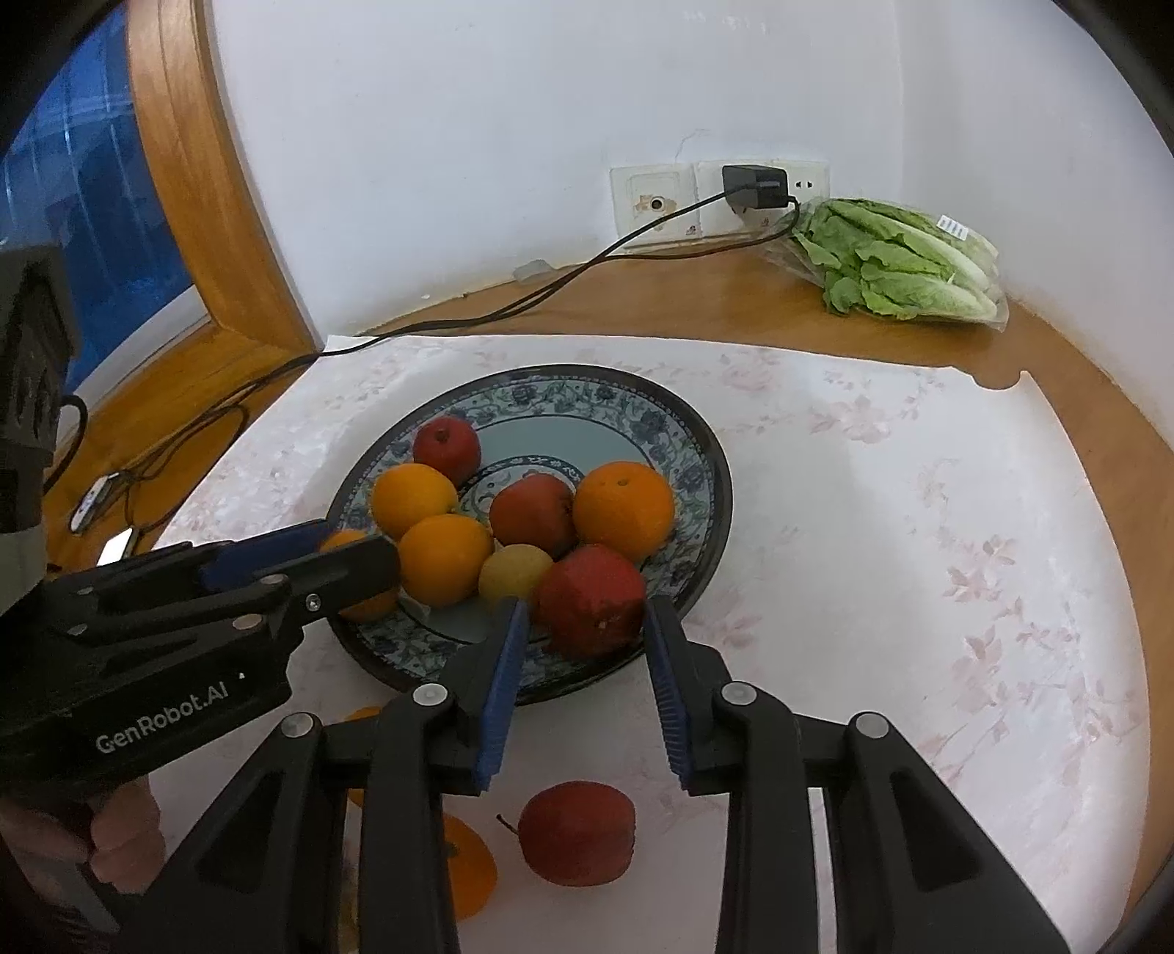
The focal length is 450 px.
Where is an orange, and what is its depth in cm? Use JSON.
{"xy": [625, 505], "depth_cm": 14.6}
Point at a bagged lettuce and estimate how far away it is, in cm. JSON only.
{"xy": [886, 260], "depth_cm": 26.0}
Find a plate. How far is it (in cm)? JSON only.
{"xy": [552, 419], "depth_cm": 22.6}
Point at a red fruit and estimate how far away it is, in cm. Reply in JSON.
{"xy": [577, 829], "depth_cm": 8.7}
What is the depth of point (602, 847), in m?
0.08
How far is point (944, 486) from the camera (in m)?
0.16
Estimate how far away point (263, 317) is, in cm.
34.1
